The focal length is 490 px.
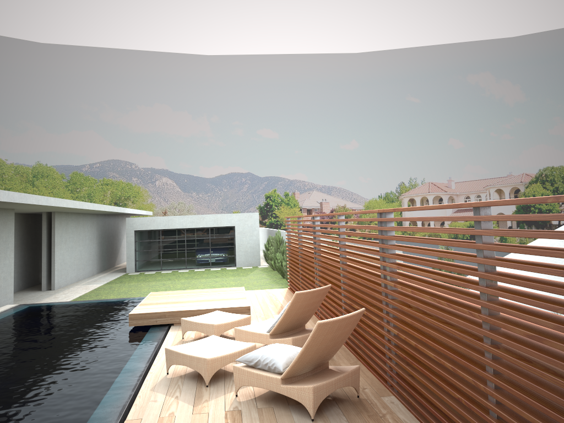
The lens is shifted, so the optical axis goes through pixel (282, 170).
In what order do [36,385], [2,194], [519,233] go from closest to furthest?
1. [519,233]
2. [36,385]
3. [2,194]

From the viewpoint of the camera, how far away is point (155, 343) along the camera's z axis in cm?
697

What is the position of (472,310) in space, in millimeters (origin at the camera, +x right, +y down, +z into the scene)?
(1218, 892, 3108)

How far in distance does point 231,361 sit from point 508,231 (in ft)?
11.7

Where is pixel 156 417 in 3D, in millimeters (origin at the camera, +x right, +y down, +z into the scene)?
(-1098, 2165, 4264)

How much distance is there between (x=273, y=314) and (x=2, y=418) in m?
4.88

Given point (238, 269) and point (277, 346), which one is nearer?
point (277, 346)

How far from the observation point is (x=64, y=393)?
501cm

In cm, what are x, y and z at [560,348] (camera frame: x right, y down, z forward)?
(129, 83, 226)

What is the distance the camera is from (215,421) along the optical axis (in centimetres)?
414

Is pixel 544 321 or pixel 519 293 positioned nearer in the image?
pixel 544 321

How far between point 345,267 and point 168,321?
3.51 m

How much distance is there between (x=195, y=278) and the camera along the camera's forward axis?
67.3ft

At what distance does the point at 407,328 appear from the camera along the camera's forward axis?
415 centimetres

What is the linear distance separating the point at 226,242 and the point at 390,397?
21.4m

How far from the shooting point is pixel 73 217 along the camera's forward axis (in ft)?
69.1

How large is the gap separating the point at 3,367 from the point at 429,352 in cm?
529

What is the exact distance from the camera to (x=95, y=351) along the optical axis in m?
6.64

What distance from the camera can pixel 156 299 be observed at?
31.0 feet

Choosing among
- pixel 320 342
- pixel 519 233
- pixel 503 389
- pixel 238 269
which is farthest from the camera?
pixel 238 269

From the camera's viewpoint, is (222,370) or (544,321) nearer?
(544,321)

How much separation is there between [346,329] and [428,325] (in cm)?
84

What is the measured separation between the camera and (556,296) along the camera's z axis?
369 inches
